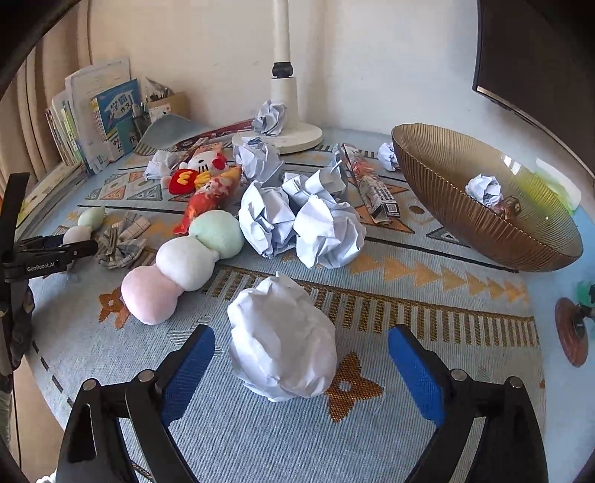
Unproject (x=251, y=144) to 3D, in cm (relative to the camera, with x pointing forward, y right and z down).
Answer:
(21.6, -5.2, -12.6)

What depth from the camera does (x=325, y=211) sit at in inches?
5.45

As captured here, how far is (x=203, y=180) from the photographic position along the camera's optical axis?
228mm

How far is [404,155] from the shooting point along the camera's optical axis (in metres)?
0.169

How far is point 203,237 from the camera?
0.162m

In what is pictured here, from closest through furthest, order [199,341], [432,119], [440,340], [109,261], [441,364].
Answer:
[441,364] < [199,341] < [440,340] < [109,261] < [432,119]

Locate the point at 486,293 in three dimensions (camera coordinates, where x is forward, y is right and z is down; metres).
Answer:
(0.153, 0.165, 0.026)

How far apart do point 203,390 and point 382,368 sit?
4.29 inches

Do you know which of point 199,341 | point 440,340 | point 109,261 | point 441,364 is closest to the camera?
point 441,364

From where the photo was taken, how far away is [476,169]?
25.5cm

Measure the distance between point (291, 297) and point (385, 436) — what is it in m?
0.097

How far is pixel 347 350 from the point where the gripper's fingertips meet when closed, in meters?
0.033

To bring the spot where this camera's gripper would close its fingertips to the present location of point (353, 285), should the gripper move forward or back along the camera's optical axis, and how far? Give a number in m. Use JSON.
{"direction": "forward", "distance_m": 0.035}

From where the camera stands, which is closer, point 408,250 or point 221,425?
point 221,425

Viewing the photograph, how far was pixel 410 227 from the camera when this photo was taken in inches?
8.16

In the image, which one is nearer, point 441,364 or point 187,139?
point 441,364

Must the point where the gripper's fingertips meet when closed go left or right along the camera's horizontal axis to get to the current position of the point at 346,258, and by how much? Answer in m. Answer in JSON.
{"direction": "right", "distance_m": 0.030}

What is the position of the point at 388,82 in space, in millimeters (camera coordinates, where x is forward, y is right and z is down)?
(303, 163, -335)

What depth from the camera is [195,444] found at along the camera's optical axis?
91mm

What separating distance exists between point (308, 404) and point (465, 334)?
12.2 centimetres

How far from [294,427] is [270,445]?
0.017 m

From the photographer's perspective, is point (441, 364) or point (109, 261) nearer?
point (441, 364)

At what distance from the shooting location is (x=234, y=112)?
16.73 inches

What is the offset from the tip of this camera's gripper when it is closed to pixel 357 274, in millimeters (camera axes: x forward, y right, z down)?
(41, 43, -28)

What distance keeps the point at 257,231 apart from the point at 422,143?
270 mm

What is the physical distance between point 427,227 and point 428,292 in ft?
0.276

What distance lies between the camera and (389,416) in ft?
0.336
